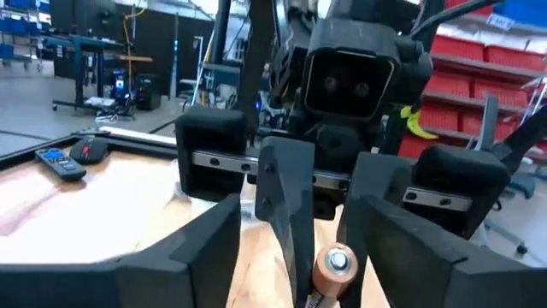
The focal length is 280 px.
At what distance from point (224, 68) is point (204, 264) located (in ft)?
3.581

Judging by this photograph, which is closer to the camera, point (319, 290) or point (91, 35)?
point (319, 290)

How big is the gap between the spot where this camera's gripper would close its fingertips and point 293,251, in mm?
22

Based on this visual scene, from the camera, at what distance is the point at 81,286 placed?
36mm

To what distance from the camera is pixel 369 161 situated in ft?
0.489

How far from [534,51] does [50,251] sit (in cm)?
328.5

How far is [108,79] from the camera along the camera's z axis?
13.034 ft

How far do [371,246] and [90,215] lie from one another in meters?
0.436

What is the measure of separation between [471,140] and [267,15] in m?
2.628

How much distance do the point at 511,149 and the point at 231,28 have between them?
3.138 ft

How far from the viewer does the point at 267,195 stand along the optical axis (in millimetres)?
164

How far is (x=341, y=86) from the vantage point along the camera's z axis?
16.2cm

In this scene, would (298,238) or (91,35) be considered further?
(91,35)

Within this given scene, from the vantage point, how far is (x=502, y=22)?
7.558 feet

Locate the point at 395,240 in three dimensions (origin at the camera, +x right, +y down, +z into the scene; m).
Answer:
(0.034, 0.024, 0.079)

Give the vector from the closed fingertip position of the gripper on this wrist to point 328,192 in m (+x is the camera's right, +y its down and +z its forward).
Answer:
(0.025, 0.004, 0.074)

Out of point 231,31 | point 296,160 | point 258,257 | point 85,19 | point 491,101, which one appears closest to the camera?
point 296,160

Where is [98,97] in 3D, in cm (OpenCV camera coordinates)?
(-258.0, -86.1, 399.8)

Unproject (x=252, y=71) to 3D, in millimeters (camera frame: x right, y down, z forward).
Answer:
(-45, -165, 534)

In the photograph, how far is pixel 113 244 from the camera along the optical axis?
0.352 meters

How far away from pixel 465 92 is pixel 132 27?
165.09 inches

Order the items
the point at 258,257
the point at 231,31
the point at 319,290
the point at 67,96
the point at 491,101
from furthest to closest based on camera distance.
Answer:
1. the point at 67,96
2. the point at 491,101
3. the point at 231,31
4. the point at 258,257
5. the point at 319,290

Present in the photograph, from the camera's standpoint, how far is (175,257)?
0.060m

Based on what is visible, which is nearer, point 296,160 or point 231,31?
point 296,160

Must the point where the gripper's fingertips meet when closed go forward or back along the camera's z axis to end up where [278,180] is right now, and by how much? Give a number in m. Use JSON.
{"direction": "forward", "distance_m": 0.041}

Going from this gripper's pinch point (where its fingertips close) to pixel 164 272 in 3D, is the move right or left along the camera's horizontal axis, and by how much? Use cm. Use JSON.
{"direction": "left", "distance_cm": 3.0}

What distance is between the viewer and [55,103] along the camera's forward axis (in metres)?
3.976
